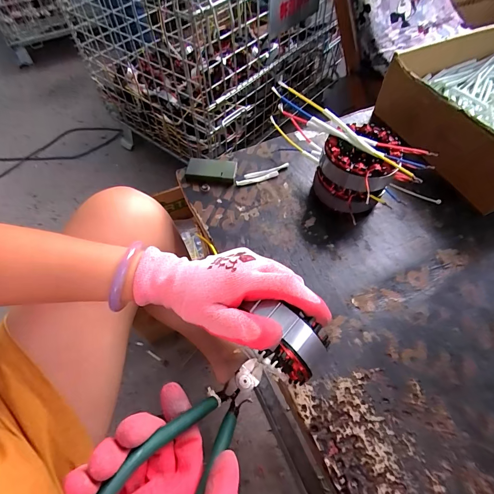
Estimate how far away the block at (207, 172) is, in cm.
43.1
